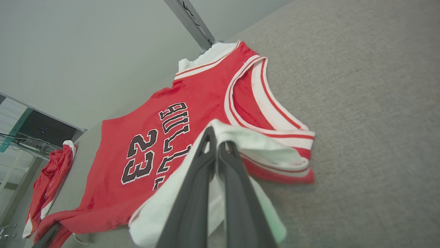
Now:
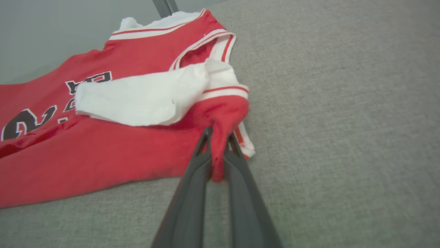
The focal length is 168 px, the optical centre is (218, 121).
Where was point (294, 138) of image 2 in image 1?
[323, 130]
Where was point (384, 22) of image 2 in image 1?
[392, 20]
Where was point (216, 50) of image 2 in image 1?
[255, 73]
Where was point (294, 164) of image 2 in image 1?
[325, 148]
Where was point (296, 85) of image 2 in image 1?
[321, 91]
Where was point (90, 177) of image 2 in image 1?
hidden
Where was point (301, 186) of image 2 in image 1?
[331, 161]
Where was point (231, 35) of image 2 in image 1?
[264, 59]
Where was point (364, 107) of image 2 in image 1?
[375, 100]
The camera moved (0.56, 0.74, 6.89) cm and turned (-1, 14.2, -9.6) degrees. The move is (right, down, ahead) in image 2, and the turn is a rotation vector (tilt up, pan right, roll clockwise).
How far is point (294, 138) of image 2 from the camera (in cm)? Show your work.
In image 1: (323, 130)
Lens distortion: small
With the camera's turn undone = (323, 130) rotated by (1, -14.2, 9.6) degrees = (270, 138)
Disparity in x = 270 − 294 = -24 px
Pixels from centre = 270 − 218 = 52 px
Depth = (focal length × move right − pixels from centre × move ahead) / disparity = (168 × 0.56 − 52 × 6.89) / (-24) = (94.08 − 358.28) / (-24) = -264.2 / (-24) = 11.0 cm
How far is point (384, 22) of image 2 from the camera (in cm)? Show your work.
In image 1: (392, 20)
Lens distortion: too large to triangulate
Estimated depth ≈ 15.1 cm
